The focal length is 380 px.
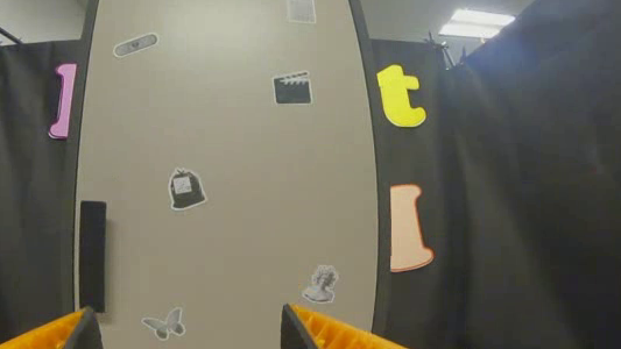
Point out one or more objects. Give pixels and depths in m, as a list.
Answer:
- dark vertical handle (92, 256): 0.336 m
- tall cabinet (224, 215): 0.387 m

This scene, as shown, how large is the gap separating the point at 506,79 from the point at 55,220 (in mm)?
1435

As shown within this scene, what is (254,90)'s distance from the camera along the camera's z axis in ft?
1.368

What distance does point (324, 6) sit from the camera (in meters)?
0.458

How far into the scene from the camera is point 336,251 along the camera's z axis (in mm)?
403

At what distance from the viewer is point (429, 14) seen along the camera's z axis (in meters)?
2.627

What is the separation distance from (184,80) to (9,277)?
2.979ft

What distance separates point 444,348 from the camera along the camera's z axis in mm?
1076

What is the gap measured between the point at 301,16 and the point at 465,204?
36.50 inches

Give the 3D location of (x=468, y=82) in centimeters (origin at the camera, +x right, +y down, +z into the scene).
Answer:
(56.2, -33.7, 120.1)

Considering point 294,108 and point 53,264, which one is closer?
point 294,108

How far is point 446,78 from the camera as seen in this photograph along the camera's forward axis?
4.250ft

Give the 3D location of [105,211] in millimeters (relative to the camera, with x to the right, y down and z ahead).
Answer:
(-210, 47, 355)

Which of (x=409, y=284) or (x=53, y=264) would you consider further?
(x=409, y=284)

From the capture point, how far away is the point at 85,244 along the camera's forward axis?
336mm

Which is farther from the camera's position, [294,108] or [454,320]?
[454,320]

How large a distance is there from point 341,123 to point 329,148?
3.6 cm

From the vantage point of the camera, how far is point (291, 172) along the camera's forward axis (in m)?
0.409
